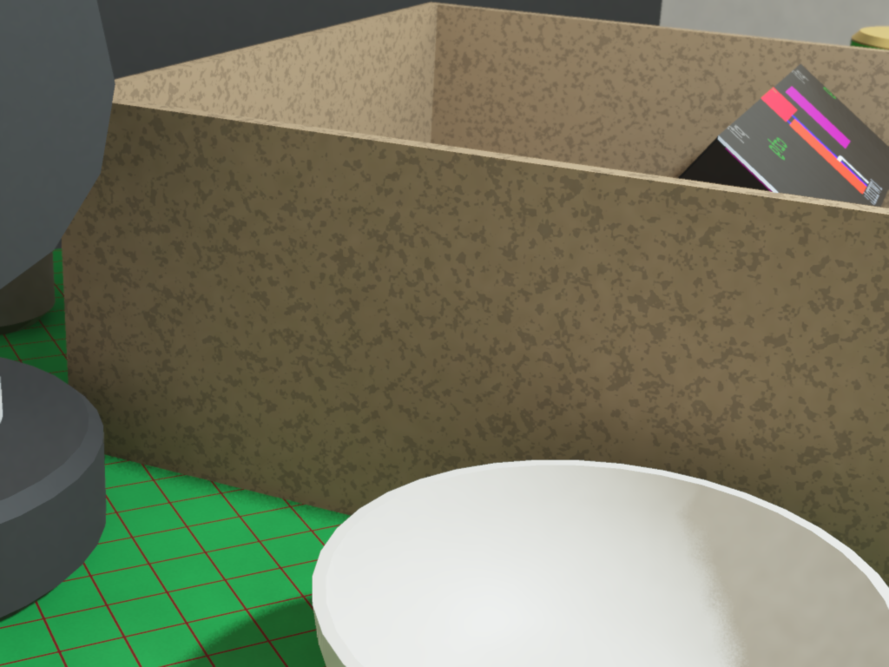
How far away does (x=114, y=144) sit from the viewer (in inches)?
16.65

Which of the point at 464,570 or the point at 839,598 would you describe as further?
the point at 464,570

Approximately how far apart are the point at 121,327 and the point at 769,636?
224mm

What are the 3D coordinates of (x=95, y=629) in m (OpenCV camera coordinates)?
(-0.093, 0.078, 0.365)

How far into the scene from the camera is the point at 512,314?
389mm

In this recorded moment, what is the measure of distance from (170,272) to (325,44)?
0.18m

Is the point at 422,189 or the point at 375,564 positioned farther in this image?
the point at 422,189

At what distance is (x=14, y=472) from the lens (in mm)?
372

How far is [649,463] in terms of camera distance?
1.269 ft

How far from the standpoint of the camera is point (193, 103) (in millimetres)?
489

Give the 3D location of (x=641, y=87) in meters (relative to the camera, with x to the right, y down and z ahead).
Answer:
(0.093, -0.117, 0.654)

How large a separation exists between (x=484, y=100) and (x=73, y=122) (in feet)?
1.19

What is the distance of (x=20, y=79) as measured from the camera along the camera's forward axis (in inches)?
13.20

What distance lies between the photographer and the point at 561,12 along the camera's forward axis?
102.2cm

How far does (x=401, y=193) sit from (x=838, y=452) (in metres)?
0.14

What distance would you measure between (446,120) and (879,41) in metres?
0.23

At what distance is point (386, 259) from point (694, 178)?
0.12 m

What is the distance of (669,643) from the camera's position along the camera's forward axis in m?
0.36

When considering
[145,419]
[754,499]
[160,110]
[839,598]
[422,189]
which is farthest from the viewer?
[145,419]

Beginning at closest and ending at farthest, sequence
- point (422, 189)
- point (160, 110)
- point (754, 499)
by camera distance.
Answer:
point (754, 499) → point (422, 189) → point (160, 110)

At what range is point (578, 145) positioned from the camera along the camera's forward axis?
2.214 feet

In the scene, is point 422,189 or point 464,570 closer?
point 464,570

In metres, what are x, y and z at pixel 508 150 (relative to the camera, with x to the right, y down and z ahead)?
(0.032, -0.092, 0.690)
